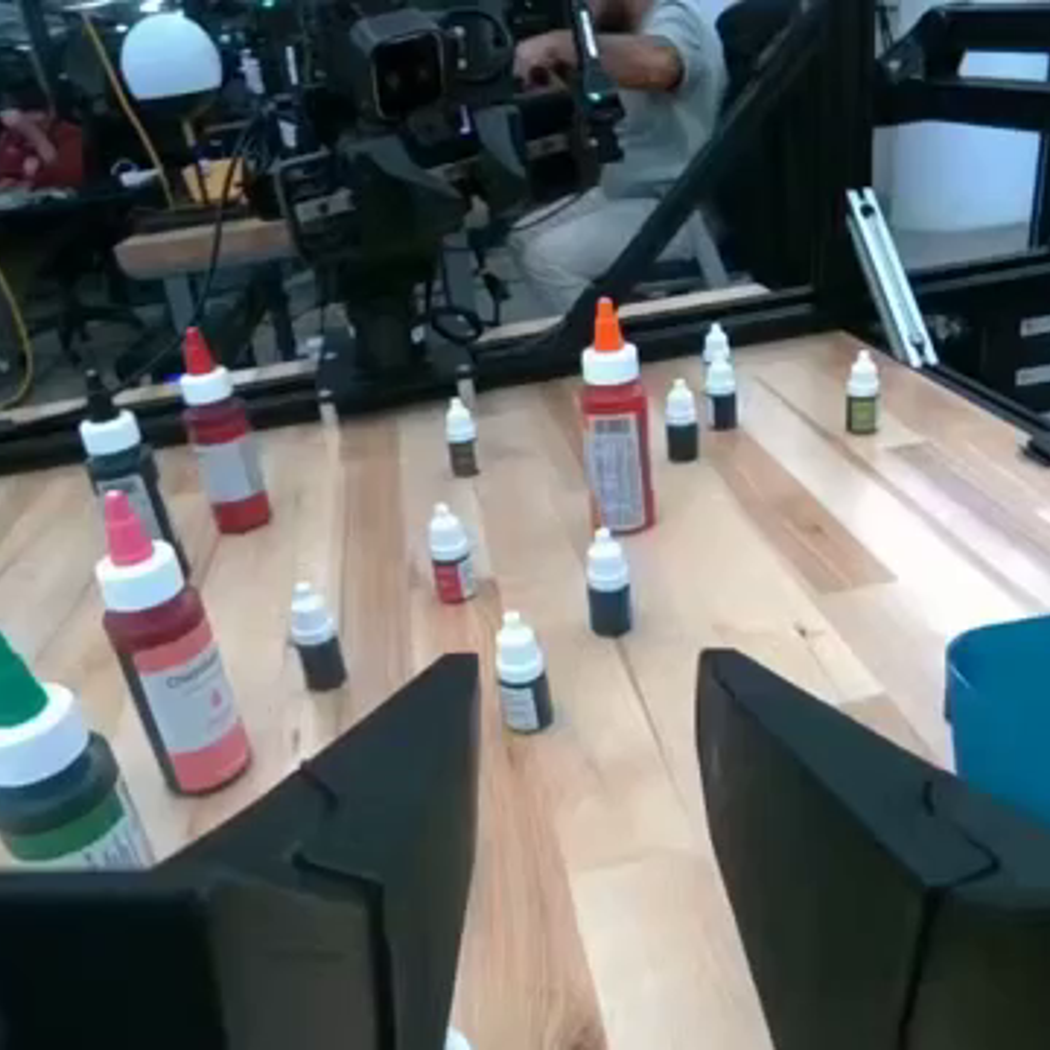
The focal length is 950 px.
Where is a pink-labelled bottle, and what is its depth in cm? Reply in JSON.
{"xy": [156, 622], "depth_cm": 32.5}
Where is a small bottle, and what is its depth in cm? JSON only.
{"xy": [56, 803], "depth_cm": 24.9}
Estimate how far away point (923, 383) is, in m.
0.635
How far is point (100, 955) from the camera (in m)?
0.035
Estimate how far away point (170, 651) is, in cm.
32.9
